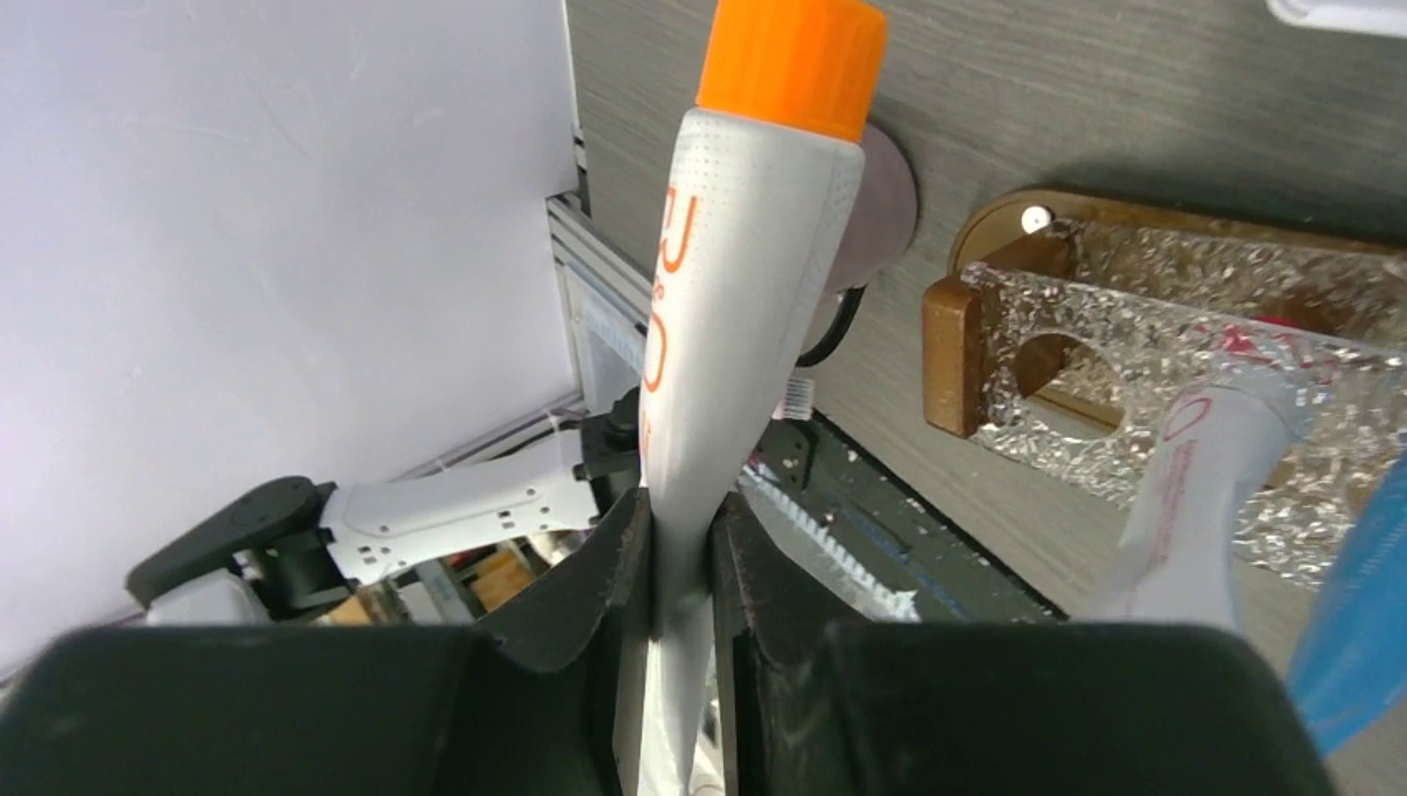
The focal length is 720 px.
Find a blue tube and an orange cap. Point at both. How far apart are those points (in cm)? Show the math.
Blue tube: at (1351, 654), depth ≈ 12.9 cm
Orange cap: at (793, 58), depth ≈ 10.1 cm
Offset in the image plane ≈ 14.1 cm
Depth offset = 12.9 - 10.1 = 2.8 cm
Distance = √(offset in the image plane² + depth offset²) = √(14.1² + 2.8²) = 14.4 cm
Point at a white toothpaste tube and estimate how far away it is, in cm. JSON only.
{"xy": [1238, 418], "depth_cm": 18.3}
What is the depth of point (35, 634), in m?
0.682
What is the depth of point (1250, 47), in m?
0.231
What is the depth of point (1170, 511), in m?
0.169
